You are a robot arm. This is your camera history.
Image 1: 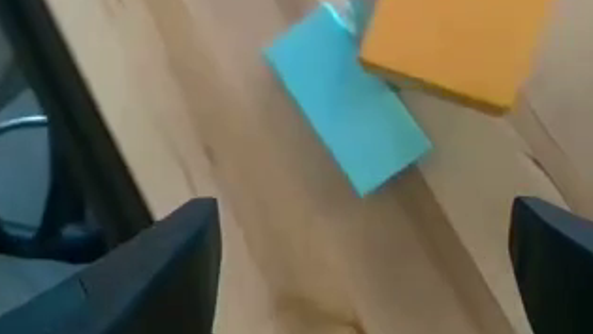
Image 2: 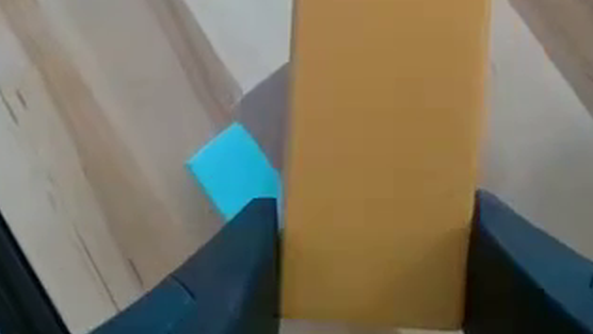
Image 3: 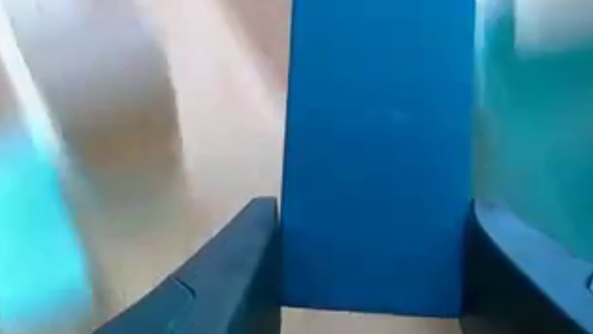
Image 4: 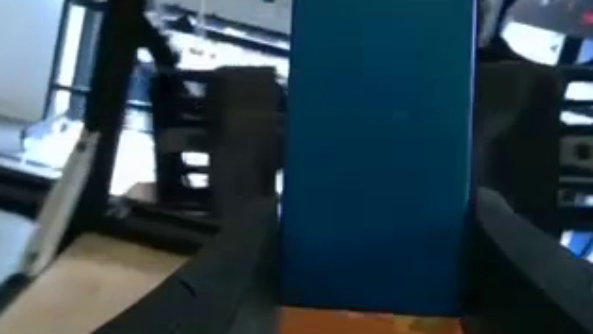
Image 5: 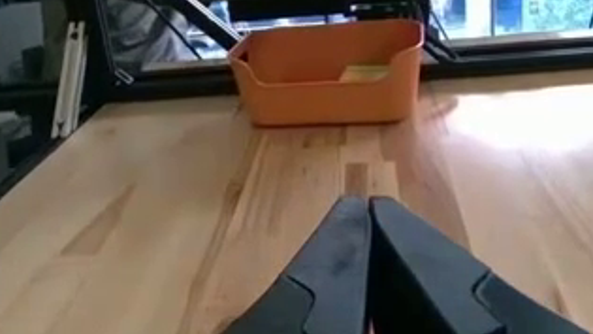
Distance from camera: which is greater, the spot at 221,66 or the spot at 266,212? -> The spot at 221,66 is farther.
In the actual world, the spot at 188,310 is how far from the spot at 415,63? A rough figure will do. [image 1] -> Just about 6 centimeters.
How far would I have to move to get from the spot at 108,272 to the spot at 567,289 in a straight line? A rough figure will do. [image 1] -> That's roughly 6 centimeters.
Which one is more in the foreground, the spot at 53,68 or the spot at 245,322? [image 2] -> The spot at 245,322, by the look of it.
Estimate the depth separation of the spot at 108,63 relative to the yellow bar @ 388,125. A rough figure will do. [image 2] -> Around 12 centimeters, I think.
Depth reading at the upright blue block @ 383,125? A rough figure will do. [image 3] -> Estimated at 9 centimeters.
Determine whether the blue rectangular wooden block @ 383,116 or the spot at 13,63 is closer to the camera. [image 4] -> I'd say the blue rectangular wooden block @ 383,116.
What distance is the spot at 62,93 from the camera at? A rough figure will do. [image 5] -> Roughly 72 centimeters.
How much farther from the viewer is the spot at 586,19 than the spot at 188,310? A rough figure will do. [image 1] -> I'd say 11 centimeters.
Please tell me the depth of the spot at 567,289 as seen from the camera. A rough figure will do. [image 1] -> 9 centimeters.
